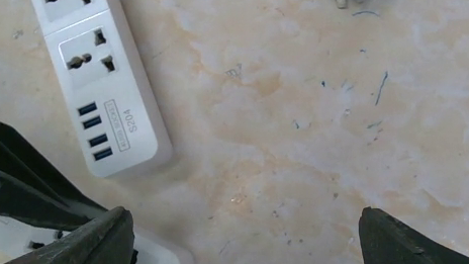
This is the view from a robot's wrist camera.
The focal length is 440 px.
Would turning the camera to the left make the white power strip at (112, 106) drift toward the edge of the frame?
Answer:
No.
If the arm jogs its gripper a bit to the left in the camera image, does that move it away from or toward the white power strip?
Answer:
Toward.
